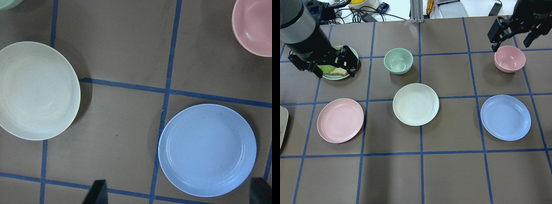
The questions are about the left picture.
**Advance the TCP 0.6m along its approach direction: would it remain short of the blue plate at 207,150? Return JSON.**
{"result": false}

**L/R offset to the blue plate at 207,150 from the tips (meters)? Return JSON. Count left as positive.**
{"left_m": -0.090}

